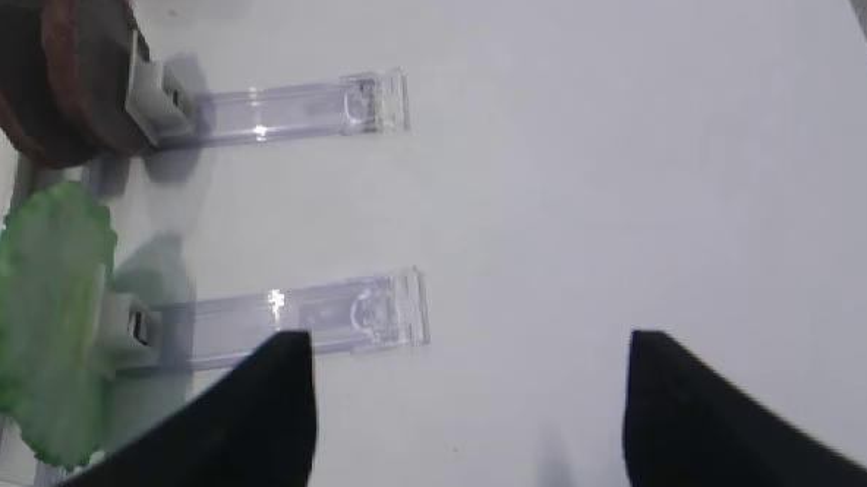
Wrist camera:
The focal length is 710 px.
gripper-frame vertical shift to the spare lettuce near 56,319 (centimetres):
down: 6.6
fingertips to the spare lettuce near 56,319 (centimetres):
22.3
